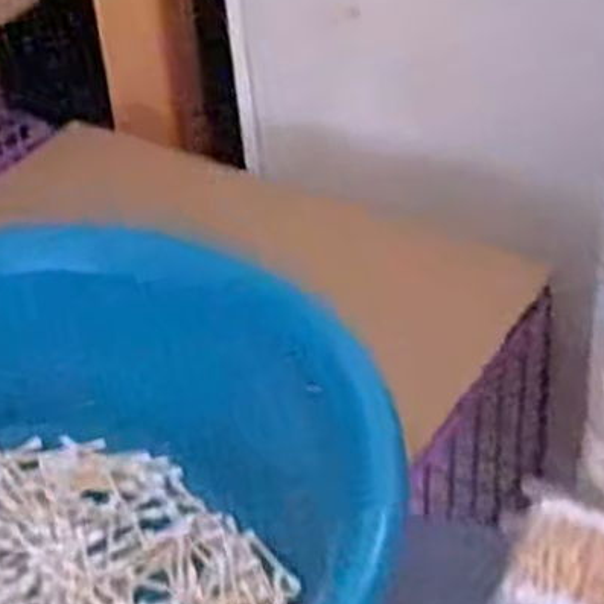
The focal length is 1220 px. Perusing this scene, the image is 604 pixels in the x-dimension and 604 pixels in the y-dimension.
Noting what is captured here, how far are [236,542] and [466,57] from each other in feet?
1.287

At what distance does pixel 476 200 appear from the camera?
94.0 centimetres

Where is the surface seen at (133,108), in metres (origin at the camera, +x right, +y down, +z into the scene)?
(-0.161, -0.184, 1.156)

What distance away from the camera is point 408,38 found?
886 millimetres

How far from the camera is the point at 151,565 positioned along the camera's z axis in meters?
0.693

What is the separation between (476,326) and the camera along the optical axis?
0.964 metres

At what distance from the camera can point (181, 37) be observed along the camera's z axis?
112.3cm

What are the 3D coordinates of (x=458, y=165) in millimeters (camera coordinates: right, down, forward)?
(120, -105, 927)

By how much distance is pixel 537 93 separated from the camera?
859 millimetres

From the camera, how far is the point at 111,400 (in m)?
0.772

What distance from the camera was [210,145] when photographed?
1160 mm

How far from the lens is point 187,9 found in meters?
1.117

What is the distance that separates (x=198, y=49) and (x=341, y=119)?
0.802ft

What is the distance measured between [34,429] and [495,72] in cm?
40.5

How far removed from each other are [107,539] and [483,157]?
0.403 meters

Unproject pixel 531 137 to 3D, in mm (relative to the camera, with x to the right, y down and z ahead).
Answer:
(168, -120, 877)
